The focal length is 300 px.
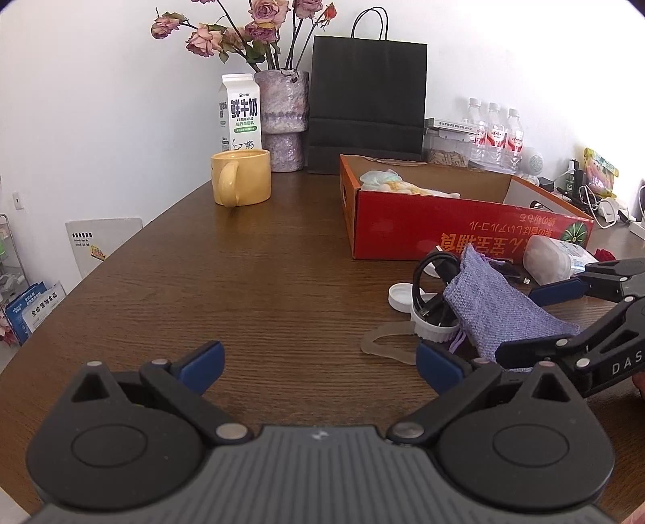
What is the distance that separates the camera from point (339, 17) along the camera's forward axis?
557mm

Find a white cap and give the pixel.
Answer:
[398, 296]

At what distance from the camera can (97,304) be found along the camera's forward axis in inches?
8.62

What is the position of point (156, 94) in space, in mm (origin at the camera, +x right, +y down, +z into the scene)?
(-471, -500, 660)

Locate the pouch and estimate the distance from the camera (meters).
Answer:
(495, 306), 0.193 meters

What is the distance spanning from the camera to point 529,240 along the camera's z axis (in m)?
0.280

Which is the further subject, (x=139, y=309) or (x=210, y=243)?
(x=210, y=243)

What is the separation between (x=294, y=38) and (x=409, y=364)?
62.7cm

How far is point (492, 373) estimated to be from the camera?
0.080 metres

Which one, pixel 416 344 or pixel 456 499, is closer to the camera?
pixel 456 499

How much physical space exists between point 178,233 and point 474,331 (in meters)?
0.347

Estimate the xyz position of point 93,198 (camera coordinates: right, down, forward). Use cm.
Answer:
(-80.3, -25.1, 81.8)

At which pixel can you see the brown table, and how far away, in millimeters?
(250, 282), 262 millimeters

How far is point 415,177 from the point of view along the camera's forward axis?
47.0 centimetres

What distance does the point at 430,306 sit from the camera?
0.205 m

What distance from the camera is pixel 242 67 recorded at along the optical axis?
0.631 meters

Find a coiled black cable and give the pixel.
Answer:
(433,298)

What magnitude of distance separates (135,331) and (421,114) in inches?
25.62

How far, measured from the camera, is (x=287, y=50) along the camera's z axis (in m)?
0.592

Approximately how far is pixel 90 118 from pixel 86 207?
0.329 m

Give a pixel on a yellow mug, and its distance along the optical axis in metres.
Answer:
(242,177), 0.422 metres

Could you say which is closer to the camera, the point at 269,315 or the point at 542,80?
the point at 269,315
